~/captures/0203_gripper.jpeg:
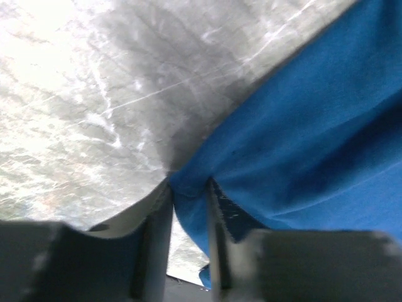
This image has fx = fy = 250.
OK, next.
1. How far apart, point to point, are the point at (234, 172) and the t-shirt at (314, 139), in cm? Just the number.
4.4
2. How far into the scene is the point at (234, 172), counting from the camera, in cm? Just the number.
13.5
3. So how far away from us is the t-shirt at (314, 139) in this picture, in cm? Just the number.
12.2
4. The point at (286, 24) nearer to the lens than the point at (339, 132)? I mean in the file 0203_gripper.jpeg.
Yes
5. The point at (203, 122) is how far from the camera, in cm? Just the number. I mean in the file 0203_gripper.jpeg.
11.9
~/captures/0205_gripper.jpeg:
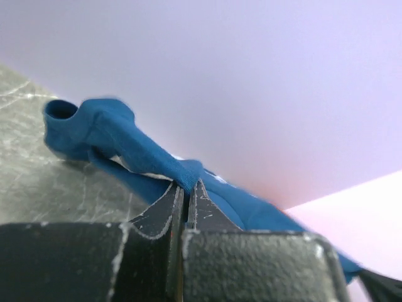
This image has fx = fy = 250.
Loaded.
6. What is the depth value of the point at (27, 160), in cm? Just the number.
53.0
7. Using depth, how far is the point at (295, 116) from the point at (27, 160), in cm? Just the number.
66.4
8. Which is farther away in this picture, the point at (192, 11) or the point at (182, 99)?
point at (182, 99)
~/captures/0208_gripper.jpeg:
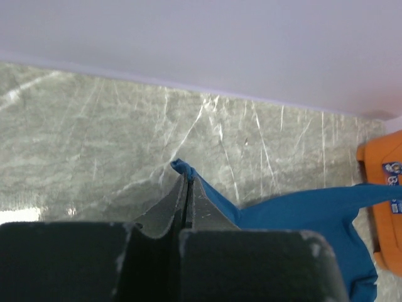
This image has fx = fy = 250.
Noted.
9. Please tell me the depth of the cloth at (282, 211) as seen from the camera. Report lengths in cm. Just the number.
46.4
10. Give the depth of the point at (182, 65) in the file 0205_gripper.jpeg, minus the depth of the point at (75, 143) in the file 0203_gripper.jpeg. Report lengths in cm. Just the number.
45.0
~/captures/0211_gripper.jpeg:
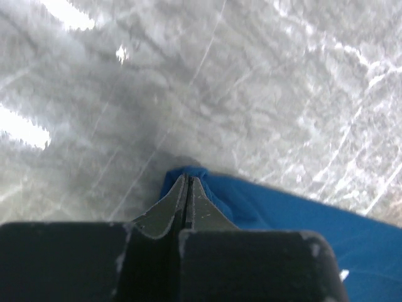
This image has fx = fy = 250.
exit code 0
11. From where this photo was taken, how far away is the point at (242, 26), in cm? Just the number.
16.5
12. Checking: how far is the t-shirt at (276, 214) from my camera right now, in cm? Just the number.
23.8
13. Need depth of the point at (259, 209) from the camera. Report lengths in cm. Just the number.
22.5
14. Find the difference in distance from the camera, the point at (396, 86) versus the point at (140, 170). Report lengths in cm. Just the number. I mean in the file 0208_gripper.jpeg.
18.3
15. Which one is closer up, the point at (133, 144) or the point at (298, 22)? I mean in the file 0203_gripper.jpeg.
point at (298, 22)
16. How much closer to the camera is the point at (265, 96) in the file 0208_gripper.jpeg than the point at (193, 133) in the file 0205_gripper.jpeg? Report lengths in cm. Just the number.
22.2
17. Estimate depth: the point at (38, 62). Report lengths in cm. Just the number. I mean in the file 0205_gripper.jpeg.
58.3
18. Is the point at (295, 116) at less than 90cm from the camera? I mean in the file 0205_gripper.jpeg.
Yes
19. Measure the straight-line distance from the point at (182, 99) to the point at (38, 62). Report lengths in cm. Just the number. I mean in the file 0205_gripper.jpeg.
35.5
